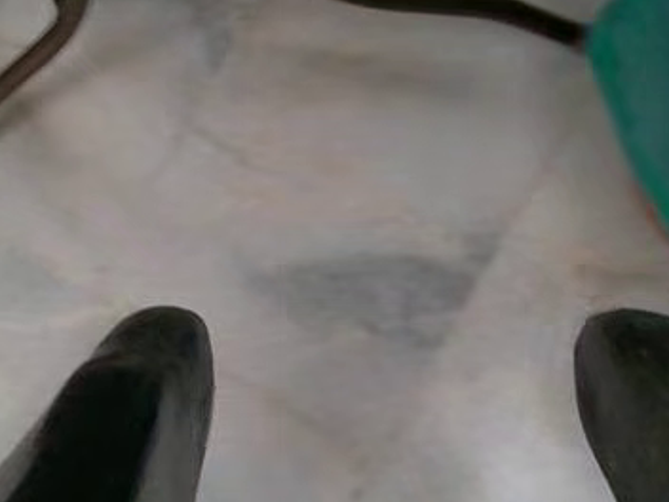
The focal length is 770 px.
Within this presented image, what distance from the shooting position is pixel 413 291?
684mm

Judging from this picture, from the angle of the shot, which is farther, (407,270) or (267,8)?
(267,8)

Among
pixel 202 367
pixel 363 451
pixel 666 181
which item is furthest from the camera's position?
pixel 363 451

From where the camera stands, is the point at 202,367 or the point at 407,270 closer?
the point at 202,367

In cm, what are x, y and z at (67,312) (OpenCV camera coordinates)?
(-26.1, 6.1, 73.2)

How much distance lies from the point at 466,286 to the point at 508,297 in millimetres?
37

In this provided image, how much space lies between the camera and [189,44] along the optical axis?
79.9cm

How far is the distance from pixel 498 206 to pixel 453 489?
0.817 ft

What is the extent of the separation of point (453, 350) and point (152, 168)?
34.5cm

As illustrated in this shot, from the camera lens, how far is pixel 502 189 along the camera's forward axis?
698 mm

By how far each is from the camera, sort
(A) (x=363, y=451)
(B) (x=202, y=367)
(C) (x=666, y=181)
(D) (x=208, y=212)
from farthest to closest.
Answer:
(D) (x=208, y=212)
(A) (x=363, y=451)
(C) (x=666, y=181)
(B) (x=202, y=367)

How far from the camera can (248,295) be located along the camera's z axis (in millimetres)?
706

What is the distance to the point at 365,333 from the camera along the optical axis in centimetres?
68.0

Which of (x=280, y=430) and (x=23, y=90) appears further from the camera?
(x=23, y=90)

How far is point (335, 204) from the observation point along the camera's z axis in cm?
71.9

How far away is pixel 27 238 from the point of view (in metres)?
0.767

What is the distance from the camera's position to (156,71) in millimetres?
797

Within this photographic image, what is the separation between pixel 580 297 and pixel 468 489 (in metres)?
0.187

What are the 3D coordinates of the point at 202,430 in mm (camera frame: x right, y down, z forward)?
(-16, 22, 90)

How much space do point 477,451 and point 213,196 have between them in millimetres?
338

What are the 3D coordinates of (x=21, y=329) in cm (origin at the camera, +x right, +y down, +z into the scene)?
(-30.8, 7.8, 73.5)

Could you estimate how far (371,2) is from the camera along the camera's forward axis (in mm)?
623

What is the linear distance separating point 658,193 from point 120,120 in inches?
20.87
